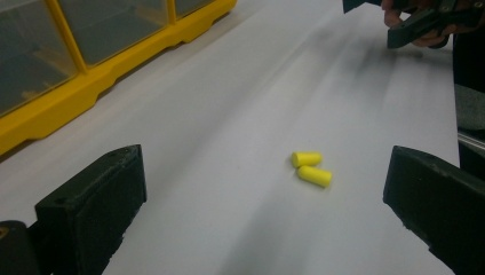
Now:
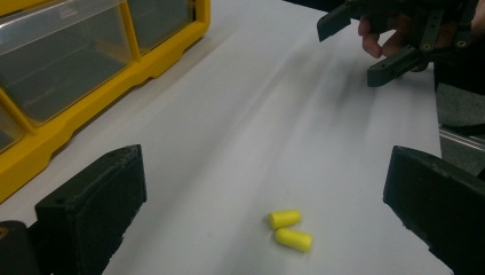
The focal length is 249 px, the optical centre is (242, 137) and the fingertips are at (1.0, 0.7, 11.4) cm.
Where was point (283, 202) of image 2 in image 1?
[305, 148]
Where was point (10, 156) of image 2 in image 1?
[64, 90]
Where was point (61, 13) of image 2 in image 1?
out of view
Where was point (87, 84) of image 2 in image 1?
[130, 37]
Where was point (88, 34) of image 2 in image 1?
out of view
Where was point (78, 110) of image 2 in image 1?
[122, 59]
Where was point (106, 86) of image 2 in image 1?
[145, 43]
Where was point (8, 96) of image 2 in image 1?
[73, 36]
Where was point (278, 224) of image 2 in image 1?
[301, 161]
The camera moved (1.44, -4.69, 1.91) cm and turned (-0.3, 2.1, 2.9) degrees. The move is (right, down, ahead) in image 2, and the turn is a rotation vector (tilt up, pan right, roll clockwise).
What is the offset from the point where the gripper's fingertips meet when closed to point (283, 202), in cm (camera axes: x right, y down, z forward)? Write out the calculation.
Match in image 1: (305, 148)
Lens distortion: small
With the camera's turn undone = (305, 148) rotated by (0.3, -2.1, -2.9) degrees = (296, 144)
Shift in y = 144 - 202 = -58 px
Pixels from centre = 144 - 137 = 7 px
Depth = (focal length · move down - pixels from centre · move ahead) / shift = (249 · (-4.69) - 7 · 1.91) / (-58) = (-1167.81 - 13.37) / (-58) = -1181.18 / (-58) = 20.4 cm
Right of the camera = (x - centre x) · depth / focal length = (283 - 242) · 20.4 / 249 = 3.4 cm
Down from the camera = (y - centre y) · depth / focal length = (202 - 137) · 20.4 / 249 = 5.3 cm
Offset = (right, down, depth) - fingertips = (3.4, 5.3, 20.4) - (1.0, 0.7, 11.4) = (2.4, 4.6, 9.0) cm
Between the fingers? no
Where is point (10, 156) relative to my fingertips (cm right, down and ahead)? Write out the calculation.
Match in image 1: (64, 90)
Lens distortion: small
With the camera's turn undone = (64, 90) rotated by (0.3, -2.1, -2.9) degrees = (47, 97)
Shift in y = 97 - 156 = -59 px
Pixels from centre = 97 - 137 = -40 px
Depth = (focal length · move down - pixels from centre · move ahead) / shift = (249 · (-4.69) - (-40) · 1.91) / (-59) = (-1167.81 - (-76.4)) / (-59) = -1091.41 / (-59) = 18.5 cm
Right of the camera ≈ -17.4 cm
Down from the camera ≈ 1.4 cm
Offset = (right, down, depth) - fingertips = (-17.4, 1.4, 18.5) - (1.0, 0.7, 11.4) = (-18.4, 0.7, 7.1) cm
Between the fingers? no
